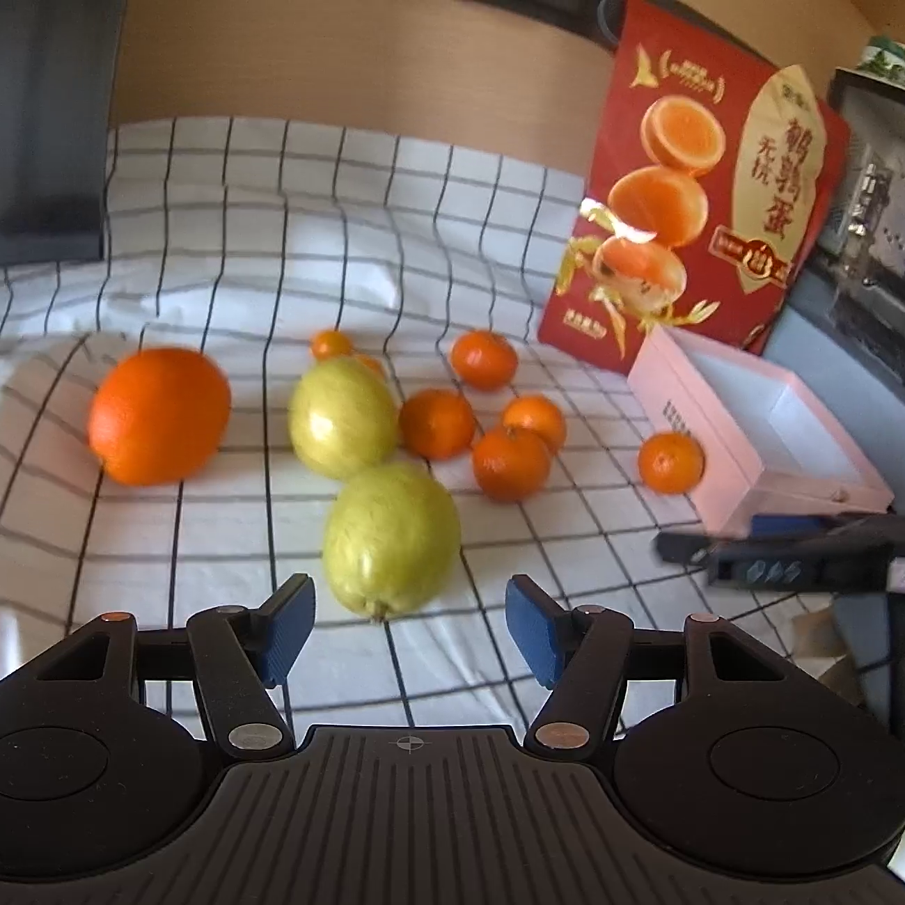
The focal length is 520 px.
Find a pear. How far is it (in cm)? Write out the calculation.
Location: (392, 526)
Edge pixels: (359, 614), (421, 467)
Span in the image = sqrt((421 - 359)^2 + (614 - 467)^2) = 160 px
Real span: about 6.7 cm
Depth = focal length * real span / span in the image = 520 * 6.7 / 160 = 21.8 cm
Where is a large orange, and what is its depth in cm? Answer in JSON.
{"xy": [161, 406], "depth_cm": 22.5}
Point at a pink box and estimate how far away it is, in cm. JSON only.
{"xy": [775, 450], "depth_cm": 42.2}
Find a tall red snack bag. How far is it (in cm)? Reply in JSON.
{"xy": [718, 161], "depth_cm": 33.6}
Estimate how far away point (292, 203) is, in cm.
36.6
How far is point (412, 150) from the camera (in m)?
0.39
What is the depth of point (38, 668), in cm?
6.5
